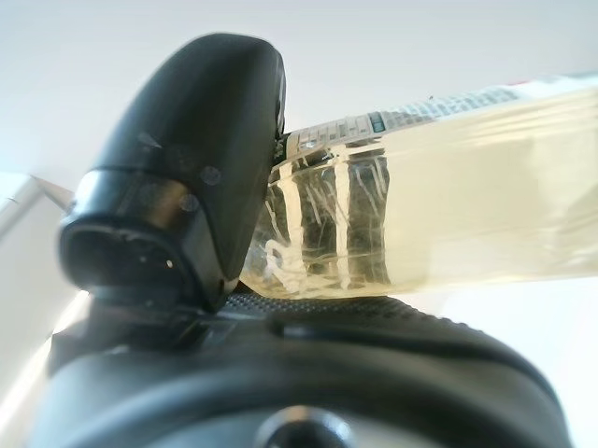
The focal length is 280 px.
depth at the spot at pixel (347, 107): 266 millimetres
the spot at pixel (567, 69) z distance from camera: 196 millimetres
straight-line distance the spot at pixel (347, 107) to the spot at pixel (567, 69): 157 millimetres
